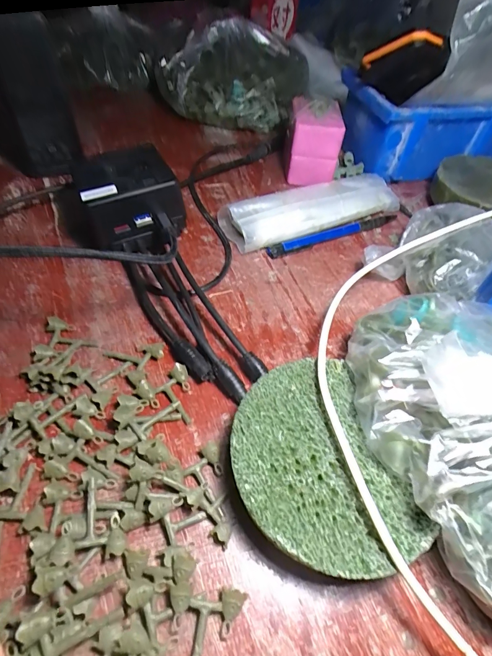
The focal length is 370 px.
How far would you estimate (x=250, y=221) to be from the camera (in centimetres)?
30.6

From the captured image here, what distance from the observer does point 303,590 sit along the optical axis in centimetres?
17.3

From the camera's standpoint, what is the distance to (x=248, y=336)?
10.38 inches

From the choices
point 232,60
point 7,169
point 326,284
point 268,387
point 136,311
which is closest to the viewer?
point 268,387

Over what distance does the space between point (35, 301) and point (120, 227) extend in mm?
83

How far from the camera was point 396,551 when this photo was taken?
163 millimetres

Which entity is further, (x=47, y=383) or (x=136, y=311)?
(x=136, y=311)

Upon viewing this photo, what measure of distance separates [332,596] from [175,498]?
0.087 m

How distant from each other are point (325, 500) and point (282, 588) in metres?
0.045

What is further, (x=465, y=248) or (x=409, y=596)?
(x=465, y=248)

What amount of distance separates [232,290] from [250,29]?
349mm

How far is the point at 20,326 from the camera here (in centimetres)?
25.5

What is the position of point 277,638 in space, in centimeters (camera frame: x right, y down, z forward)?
(1.4, 13.6, 16.1)

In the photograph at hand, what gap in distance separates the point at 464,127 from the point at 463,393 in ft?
1.110

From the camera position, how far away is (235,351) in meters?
0.253

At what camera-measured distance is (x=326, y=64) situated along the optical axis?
0.577 meters

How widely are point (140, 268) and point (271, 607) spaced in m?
0.238

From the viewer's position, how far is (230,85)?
43.5 centimetres

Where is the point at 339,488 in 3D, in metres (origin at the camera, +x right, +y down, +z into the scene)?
(0.045, 0.078, 0.178)

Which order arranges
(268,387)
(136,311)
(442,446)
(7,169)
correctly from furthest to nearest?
1. (7,169)
2. (136,311)
3. (268,387)
4. (442,446)

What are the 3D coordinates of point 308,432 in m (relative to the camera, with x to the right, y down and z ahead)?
(0.033, 0.055, 0.194)

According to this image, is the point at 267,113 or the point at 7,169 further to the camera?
the point at 267,113

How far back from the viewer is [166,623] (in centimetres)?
16.1
